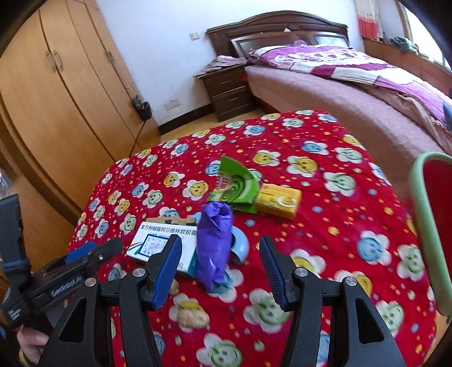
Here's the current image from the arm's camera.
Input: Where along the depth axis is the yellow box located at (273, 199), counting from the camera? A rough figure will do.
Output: 17 centimetres
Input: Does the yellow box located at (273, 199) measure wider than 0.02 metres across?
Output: yes
